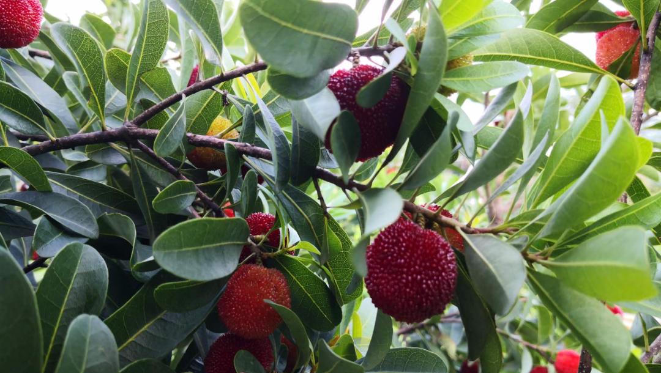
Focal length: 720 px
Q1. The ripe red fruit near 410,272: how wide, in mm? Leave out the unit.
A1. 28

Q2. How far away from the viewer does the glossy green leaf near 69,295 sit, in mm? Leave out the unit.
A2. 202

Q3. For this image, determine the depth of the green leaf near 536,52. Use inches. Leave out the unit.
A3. 10.5

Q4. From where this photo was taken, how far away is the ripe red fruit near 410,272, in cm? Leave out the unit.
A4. 19.2

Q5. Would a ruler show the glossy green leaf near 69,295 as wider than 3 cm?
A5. no

